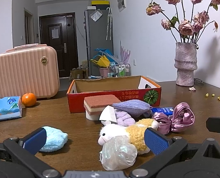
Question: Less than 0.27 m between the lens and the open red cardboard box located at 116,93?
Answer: No

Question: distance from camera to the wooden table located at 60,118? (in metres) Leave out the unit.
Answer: 0.5

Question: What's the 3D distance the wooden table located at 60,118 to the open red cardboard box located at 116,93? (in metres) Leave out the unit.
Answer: 0.2

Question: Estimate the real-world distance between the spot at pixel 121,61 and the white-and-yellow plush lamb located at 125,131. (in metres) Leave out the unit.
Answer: 2.5

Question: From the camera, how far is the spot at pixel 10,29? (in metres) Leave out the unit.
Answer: 2.2

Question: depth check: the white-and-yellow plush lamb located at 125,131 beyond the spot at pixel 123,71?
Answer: No

